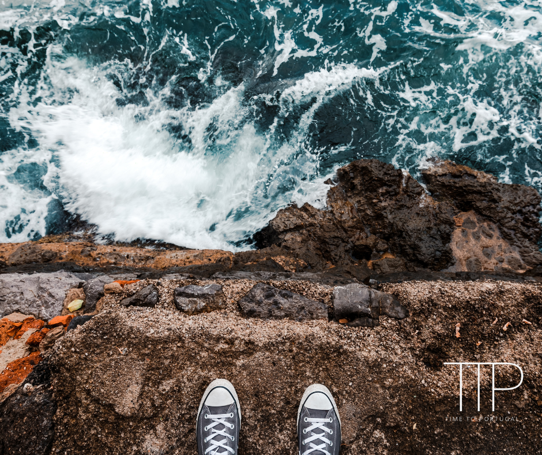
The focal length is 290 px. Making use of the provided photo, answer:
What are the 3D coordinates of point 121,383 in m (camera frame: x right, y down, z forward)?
(-1.04, 1.09, 2.02)

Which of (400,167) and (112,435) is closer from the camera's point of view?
(112,435)

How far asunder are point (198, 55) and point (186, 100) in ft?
2.99

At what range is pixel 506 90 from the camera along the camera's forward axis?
177 inches

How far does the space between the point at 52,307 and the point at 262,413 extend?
2.02 m

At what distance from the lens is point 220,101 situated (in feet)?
15.3

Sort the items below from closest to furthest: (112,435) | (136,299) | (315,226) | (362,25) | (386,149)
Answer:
(112,435) → (136,299) → (315,226) → (386,149) → (362,25)

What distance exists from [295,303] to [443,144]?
3.58 m

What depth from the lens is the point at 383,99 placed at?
469cm

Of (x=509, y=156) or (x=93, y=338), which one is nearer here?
(x=93, y=338)

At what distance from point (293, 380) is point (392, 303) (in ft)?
3.19

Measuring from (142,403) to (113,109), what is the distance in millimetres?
4386

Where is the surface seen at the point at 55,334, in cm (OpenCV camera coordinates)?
(-170, 84, 229)

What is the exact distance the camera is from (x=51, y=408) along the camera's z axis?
1932 millimetres

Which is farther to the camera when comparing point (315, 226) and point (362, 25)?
point (362, 25)

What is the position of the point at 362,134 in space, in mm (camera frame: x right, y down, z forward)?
(1401, -1418, 4426)

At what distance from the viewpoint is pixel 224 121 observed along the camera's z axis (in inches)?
180

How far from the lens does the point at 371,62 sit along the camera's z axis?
4.89 metres

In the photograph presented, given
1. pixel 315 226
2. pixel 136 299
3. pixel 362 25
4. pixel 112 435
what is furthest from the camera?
pixel 362 25

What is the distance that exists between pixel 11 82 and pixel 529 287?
7170 mm

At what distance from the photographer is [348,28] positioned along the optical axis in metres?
5.15

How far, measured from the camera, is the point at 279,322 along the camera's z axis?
7.38 feet

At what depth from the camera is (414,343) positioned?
84.6 inches
